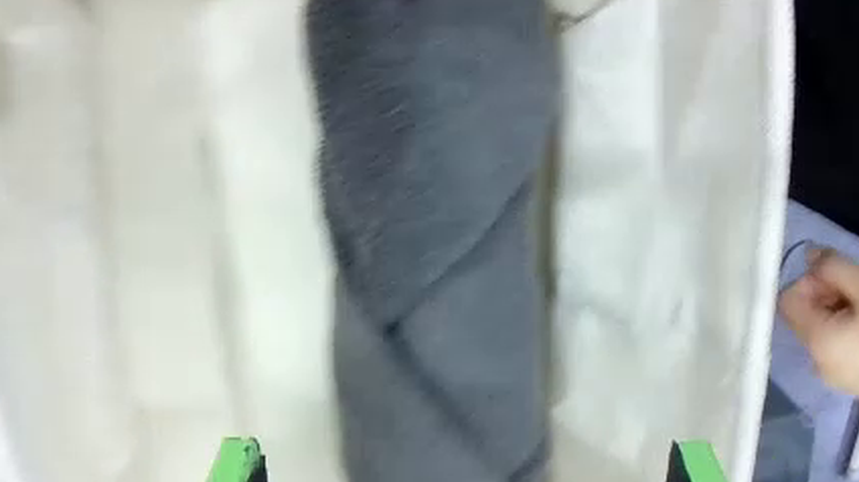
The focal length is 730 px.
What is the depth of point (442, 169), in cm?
20.7
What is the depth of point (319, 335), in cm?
29.5
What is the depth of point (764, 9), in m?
0.183
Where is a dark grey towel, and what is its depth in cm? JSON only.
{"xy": [432, 43], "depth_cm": 19.6}
